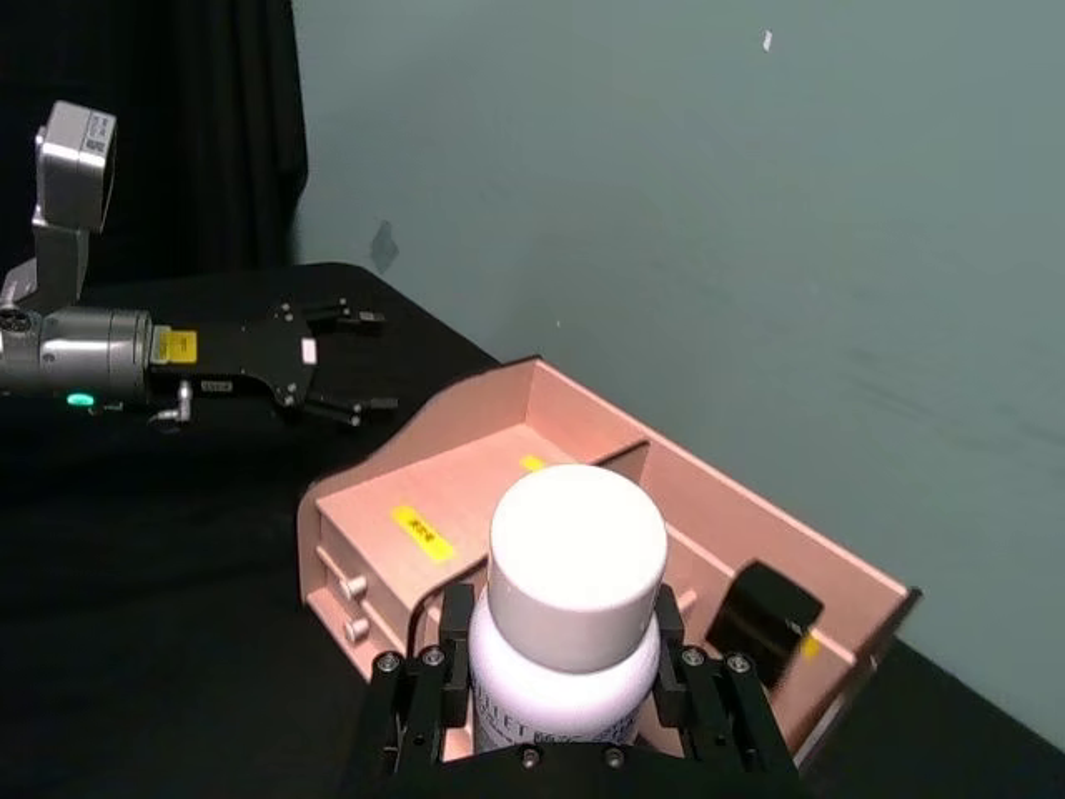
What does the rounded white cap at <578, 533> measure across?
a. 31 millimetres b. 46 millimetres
a.
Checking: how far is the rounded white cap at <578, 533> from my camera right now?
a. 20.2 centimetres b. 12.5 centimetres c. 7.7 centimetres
b.
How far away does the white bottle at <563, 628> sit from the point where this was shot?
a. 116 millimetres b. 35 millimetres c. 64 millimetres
a.
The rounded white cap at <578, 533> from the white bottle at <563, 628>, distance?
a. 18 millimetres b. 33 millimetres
a.
